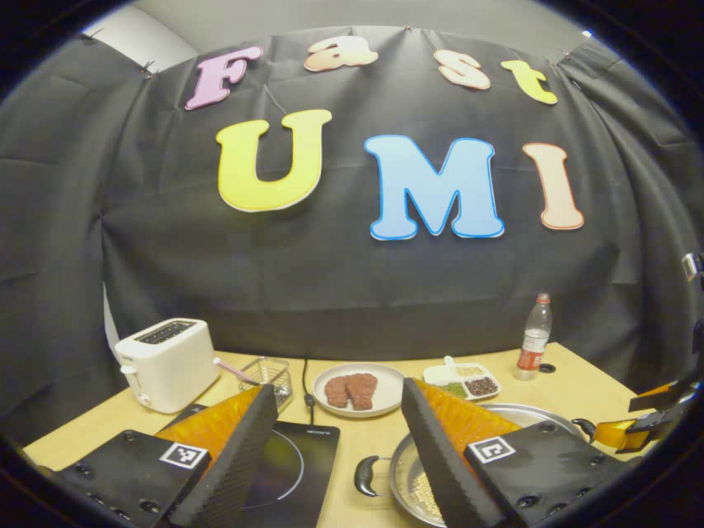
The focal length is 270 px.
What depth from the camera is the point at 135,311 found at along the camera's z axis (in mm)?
712

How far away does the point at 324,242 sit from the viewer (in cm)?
68.9

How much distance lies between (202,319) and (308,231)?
46.1 cm

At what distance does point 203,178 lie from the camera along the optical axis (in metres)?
0.678

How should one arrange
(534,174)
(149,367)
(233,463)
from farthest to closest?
(534,174) → (149,367) → (233,463)

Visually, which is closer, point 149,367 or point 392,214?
point 149,367

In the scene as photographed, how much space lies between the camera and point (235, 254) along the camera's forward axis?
697mm

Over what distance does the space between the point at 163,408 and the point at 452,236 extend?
2.724ft

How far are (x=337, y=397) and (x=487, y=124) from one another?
3.145 ft

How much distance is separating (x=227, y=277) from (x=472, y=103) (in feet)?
3.286

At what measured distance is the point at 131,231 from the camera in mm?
685

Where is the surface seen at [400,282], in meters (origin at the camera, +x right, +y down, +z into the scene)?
(0.129, 0.055, 0.684)

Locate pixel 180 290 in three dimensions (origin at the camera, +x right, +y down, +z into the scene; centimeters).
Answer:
(-54.0, 9.4, 70.9)

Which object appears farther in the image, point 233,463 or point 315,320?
point 315,320

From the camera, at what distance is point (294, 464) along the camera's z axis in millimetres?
252

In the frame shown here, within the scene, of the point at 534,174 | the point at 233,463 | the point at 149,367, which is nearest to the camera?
the point at 233,463

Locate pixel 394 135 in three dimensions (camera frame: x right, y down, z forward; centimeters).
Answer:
(12.6, -41.4, 66.5)

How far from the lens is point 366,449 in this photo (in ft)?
1.112

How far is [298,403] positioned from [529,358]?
54.4 centimetres

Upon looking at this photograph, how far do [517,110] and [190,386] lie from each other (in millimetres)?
1338

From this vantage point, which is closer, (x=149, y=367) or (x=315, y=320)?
(x=149, y=367)

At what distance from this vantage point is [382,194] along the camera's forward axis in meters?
0.674

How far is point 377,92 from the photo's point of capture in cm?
65.7
